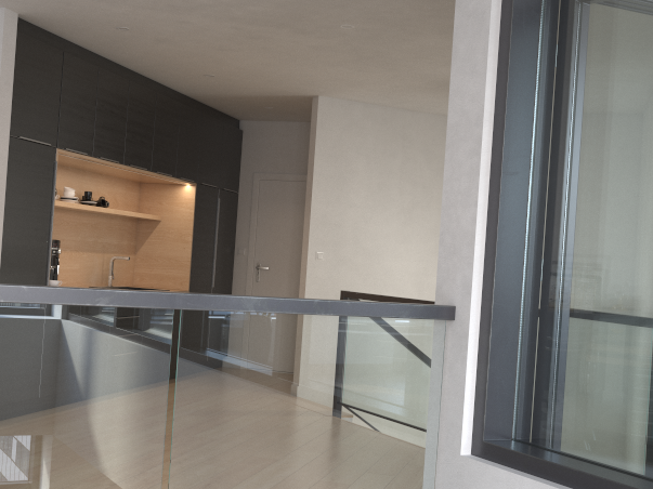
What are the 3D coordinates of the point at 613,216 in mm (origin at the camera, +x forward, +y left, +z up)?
(2996, -877, 84)

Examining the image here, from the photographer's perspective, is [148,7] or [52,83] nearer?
[148,7]

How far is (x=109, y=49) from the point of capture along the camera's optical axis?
713cm

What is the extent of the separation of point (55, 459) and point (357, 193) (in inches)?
249

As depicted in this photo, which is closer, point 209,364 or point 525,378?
point 209,364

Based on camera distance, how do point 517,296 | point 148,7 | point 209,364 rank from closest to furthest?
point 209,364 → point 517,296 → point 148,7

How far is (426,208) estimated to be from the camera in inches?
363

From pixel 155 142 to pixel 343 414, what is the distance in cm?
558

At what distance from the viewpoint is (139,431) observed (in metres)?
2.80

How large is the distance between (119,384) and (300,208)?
7.55m

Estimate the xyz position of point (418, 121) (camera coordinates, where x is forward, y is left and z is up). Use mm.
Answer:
(9152, -866, 1161)

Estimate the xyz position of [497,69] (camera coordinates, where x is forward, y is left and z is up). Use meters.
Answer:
(3.32, -0.58, 0.60)

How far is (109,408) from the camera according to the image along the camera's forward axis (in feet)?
9.04

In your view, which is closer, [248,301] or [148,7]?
[248,301]

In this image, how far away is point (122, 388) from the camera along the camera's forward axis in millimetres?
2773

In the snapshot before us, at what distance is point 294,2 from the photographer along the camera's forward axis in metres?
5.54

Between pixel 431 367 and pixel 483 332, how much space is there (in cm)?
22

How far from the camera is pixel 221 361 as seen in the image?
9.62 feet

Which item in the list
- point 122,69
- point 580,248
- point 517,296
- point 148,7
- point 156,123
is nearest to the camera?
point 580,248

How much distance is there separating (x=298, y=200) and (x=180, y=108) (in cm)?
198

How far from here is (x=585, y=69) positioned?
124 inches

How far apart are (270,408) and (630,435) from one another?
108cm

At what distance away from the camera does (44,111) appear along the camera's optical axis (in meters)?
6.57
